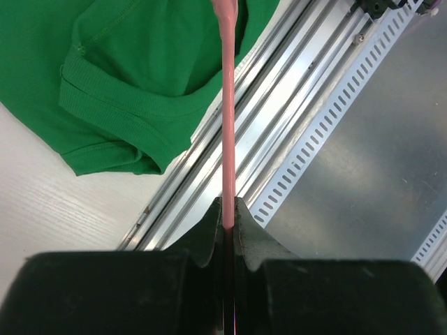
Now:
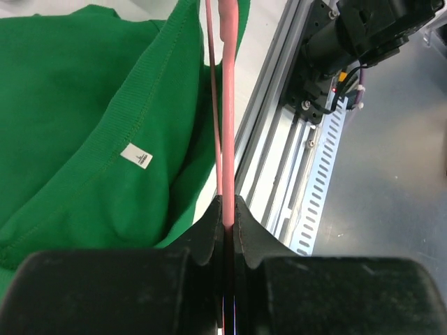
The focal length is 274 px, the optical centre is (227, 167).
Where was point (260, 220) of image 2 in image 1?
[285, 98]
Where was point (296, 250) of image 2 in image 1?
[310, 136]
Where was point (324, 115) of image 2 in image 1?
[388, 9]
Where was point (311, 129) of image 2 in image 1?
[367, 22]
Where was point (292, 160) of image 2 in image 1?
[334, 53]
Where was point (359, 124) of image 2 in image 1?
[422, 34]
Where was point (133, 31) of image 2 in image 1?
out of view
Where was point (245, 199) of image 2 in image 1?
[277, 73]
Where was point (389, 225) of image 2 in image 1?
[406, 147]
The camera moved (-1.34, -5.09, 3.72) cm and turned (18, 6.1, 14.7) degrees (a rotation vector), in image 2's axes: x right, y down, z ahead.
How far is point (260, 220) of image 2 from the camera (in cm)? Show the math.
Same point in image 1: (285, 98)
Lens distortion: small
Without the rotation = (285, 98) rotated by (-18, -6.1, -14.7) degrees = (246, 177)
Shift in y = 177 - 220 = -43 px
Pixels from centre = 177 - 167 = 10 px
Depth = (focal length · move down - pixels from centre · move ahead) / shift = (274 · (-5.09) - 10 · 3.72) / (-43) = (-1394.66 - 37.2) / (-43) = -1431.86 / (-43) = 33.3 cm
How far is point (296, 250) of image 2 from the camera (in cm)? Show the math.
Same point in image 1: (310, 136)
Lens distortion: small
Without the rotation = (310, 136) rotated by (-18, -6.1, -14.7) degrees = (280, 206)
Shift in y = 206 - 250 = -44 px
Pixels from centre = 206 - 167 = 39 px
Depth = (focal length · move down - pixels from centre · move ahead) / shift = (274 · (-5.09) - 39 · 3.72) / (-44) = (-1394.66 - 145.08) / (-44) = -1539.74 / (-44) = 35.0 cm
